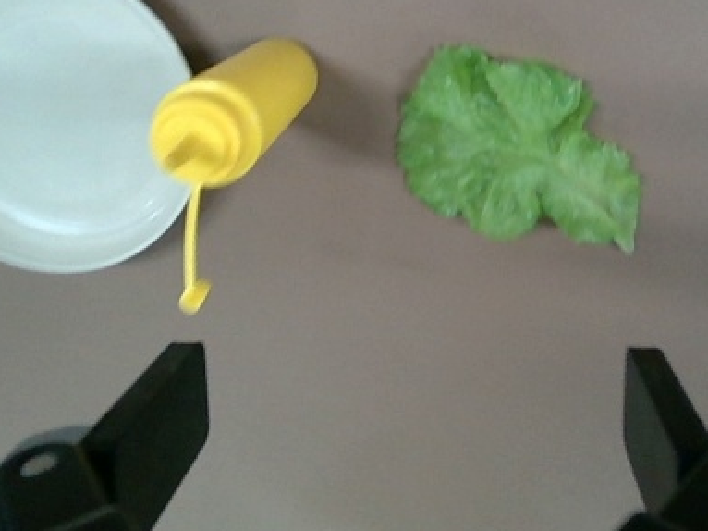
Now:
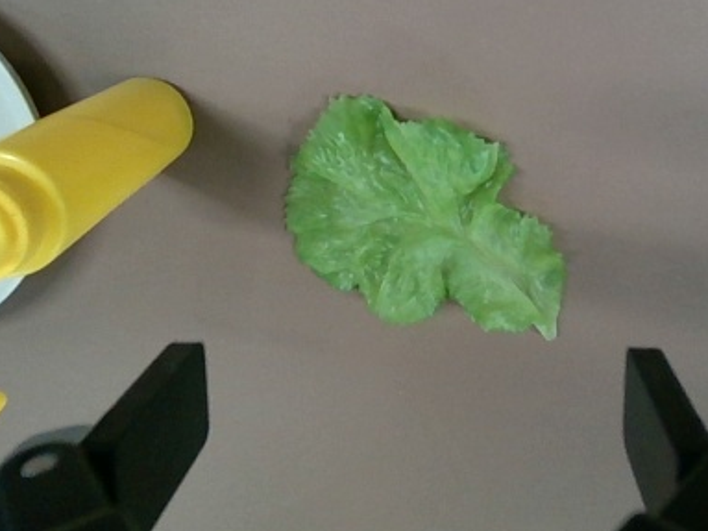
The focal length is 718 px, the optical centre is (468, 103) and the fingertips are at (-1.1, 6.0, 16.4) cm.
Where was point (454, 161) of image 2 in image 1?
[546, 96]
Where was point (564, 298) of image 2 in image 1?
[640, 215]
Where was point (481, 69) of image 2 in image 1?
[564, 18]
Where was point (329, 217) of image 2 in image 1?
[437, 151]
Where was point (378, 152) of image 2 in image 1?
[477, 94]
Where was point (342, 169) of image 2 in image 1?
[450, 108]
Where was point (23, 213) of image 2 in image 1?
[235, 128]
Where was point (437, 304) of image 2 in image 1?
[534, 220]
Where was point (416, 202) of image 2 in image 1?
[511, 135]
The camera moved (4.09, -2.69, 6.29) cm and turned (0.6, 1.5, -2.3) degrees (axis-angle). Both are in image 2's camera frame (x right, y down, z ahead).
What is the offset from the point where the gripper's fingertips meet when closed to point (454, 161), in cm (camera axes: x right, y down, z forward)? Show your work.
Same point in image 1: (546, 96)
Lens distortion: small
Corrected for the turn = (546, 96) rotated by (-0.6, -1.5, 2.3) degrees = (527, 106)
Disparity in x = 527 - 454 = 73 px
Pixels from centre = 527 - 468 = 59 px
Depth = (focal length * move right - pixels from centre * move ahead) / disparity = (718 * 4.09 - 59 * 6.29) / 73 = (2936.62 - 371.11) / 73 = 2565.51 / 73 = 35.1 cm
Right of the camera = (x - centre x) * depth / focal length = (454 - 468) * 35.1 / 718 = -0.7 cm
Down from the camera = (y - centre y) * depth / focal length = (161 - 103) * 35.1 / 718 = 2.8 cm
Offset = (right, down, depth) - fingertips = (-0.7, 2.8, 35.1) - (-1.1, 6.0, 16.4) = (0.4, -3.2, 18.7) cm
Would closing now pinch that exact spot? no
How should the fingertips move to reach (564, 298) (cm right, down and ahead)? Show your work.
Same point in image 1: (640, 215)
Lens distortion: small
Corrected for the turn = (640, 215) rotated by (-0.6, -1.5, 2.3) degrees = (616, 228)
Disparity in y = 228 - 298 = -70 px
Pixels from centre = 228 - 103 = 125 px
Depth = (focal length * move down - pixels from centre * move ahead) / disparity = (718 * (-2.69) - 125 * 6.29) / (-70) = (-1931.42 - 786.25) / (-70) = -2717.67 / (-70) = 38.8 cm
Right of the camera = (x - centre x) * depth / focal length = (564 - 468) * 38.8 / 718 = 5.2 cm
Down from the camera = (y - centre y) * depth / focal length = (298 - 103) * 38.8 / 718 = 10.5 cm
Offset = (right, down, depth) - fingertips = (5.2, 10.5, 38.8) - (-1.1, 6.0, 16.4) = (6.3, 4.5, 22.4) cm
Would closing now pinch that exact spot? no
